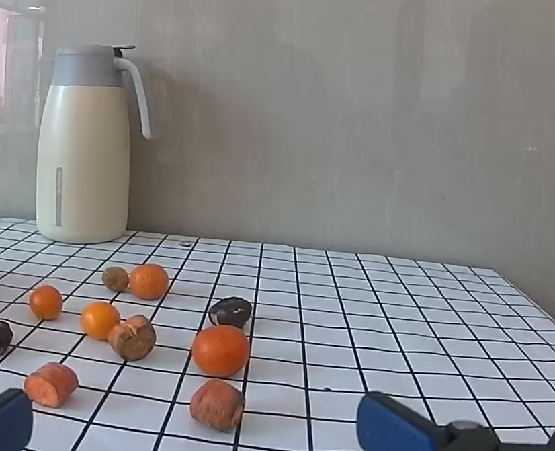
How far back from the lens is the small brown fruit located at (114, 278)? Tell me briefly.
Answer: Approximately 501mm.
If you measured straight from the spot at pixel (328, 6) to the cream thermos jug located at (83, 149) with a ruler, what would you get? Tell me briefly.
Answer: Best guess: 417mm.
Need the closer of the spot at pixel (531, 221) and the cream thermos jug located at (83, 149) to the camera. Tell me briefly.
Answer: That's the cream thermos jug located at (83, 149).
